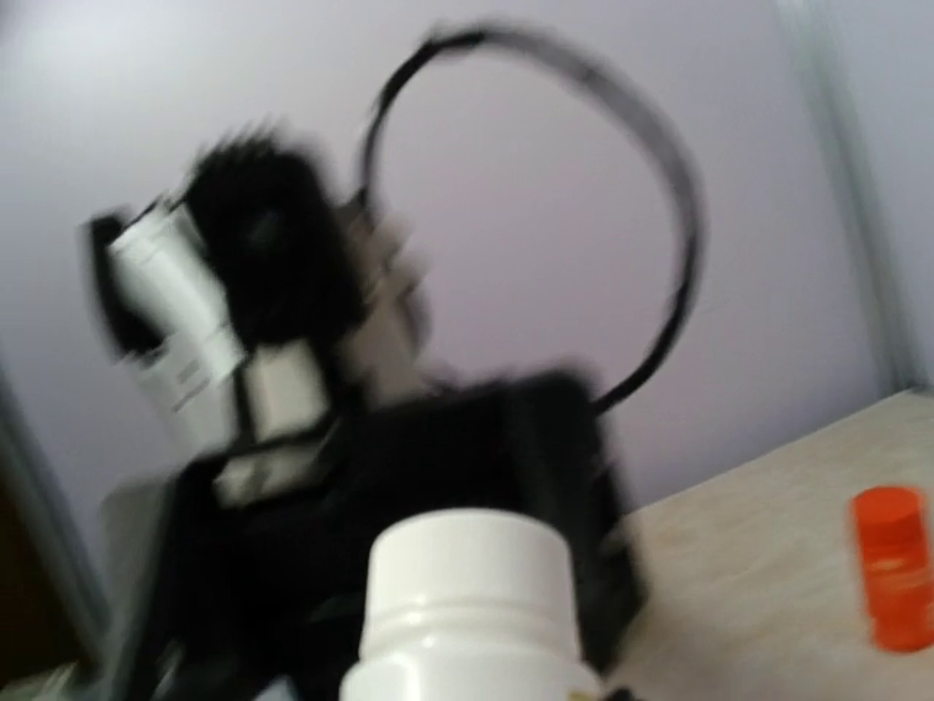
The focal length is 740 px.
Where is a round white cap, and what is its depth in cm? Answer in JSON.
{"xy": [461, 555], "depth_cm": 9.0}
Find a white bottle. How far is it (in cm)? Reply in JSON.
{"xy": [472, 619], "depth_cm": 8.3}
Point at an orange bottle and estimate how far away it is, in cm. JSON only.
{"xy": [890, 514], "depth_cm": 43.1}
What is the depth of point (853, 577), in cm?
54.8
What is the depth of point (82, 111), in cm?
69.5
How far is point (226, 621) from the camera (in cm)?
18.5
